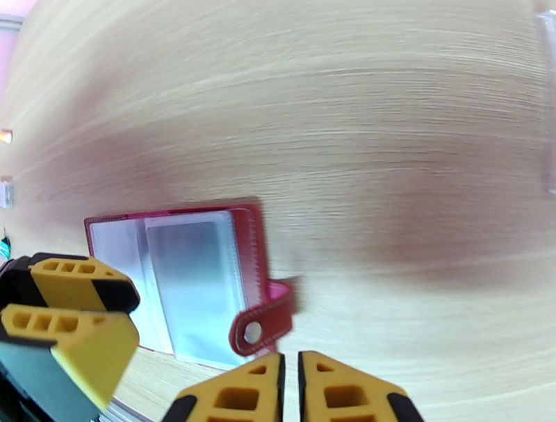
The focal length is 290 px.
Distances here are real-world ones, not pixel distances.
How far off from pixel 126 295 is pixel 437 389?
172 mm

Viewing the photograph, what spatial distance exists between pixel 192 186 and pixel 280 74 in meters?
0.076

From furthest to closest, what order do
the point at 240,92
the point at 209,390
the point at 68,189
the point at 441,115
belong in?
the point at 68,189 > the point at 240,92 > the point at 441,115 > the point at 209,390

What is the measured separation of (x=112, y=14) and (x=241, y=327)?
269 millimetres

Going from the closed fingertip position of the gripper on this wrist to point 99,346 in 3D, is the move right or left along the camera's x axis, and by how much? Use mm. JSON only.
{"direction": "left", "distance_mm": 70}

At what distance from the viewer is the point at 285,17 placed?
4.95 inches

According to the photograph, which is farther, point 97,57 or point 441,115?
point 97,57

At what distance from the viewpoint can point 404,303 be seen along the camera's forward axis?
0.126m

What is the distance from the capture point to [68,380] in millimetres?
66

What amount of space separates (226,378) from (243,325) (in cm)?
3.9

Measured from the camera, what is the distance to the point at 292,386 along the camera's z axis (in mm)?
153

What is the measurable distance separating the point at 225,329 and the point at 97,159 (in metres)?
0.159

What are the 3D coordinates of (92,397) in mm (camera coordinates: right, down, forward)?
(-73, 67, 72)

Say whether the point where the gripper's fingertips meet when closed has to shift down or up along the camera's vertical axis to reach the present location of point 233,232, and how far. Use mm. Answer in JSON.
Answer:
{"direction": "up", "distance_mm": 42}

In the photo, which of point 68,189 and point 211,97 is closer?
point 211,97

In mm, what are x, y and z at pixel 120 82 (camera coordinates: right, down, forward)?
(-123, -100, 170)

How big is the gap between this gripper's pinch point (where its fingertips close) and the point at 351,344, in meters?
0.059

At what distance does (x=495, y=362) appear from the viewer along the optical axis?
111 millimetres

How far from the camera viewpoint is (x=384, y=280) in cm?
12.9

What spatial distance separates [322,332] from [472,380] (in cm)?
9.4

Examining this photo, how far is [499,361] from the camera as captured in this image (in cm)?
11.0

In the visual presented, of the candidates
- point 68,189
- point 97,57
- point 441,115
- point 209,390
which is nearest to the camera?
point 209,390

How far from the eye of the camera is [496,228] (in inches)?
4.22

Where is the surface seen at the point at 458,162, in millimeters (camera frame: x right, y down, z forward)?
(75, -24, 110)

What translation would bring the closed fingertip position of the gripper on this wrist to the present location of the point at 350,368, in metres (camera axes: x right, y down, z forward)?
(0.016, -0.005, -0.015)

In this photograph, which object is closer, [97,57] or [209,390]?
[209,390]

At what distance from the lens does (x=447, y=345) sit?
12.1 cm
